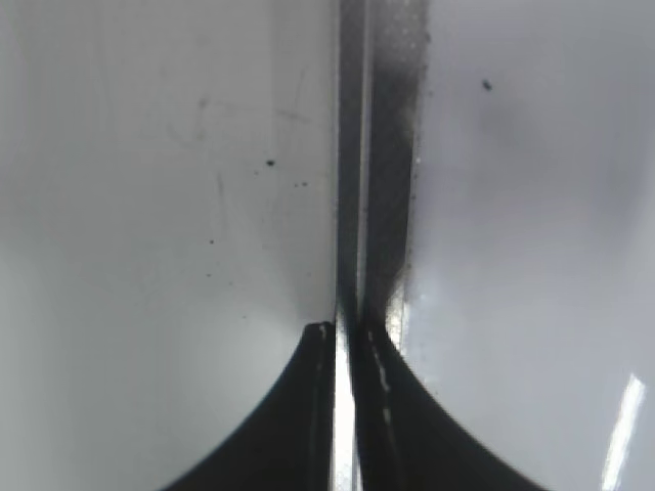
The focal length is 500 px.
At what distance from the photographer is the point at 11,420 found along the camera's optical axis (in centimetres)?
13.6

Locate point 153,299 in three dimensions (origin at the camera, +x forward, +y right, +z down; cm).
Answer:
(12.6, -4.4, 1.8)

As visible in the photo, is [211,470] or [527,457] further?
[527,457]

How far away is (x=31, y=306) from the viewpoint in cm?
12.4

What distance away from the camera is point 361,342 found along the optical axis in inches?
4.25

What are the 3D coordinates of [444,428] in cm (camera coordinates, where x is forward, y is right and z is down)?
(7.7, 1.8, 3.0)

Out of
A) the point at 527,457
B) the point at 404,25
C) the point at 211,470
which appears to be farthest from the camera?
the point at 527,457

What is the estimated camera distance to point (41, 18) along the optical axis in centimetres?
9.7

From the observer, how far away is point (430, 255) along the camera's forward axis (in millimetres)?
118

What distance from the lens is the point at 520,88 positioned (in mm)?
104

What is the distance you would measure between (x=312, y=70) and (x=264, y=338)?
0.067 m

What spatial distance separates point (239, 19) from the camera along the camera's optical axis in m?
0.099

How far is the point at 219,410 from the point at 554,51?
120 mm

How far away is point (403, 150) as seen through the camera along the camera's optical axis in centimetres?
10.9

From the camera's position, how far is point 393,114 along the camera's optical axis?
0.106m

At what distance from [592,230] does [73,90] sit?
117 mm

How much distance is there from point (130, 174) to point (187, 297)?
3.4 cm

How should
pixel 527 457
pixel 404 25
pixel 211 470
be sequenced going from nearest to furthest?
1. pixel 211 470
2. pixel 404 25
3. pixel 527 457

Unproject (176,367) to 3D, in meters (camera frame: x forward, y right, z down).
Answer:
(0.134, -0.040, 0.037)

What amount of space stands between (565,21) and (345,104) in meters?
0.045

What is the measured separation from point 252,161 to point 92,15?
0.041m

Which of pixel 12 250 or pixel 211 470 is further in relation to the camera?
pixel 12 250

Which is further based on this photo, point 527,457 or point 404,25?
point 527,457
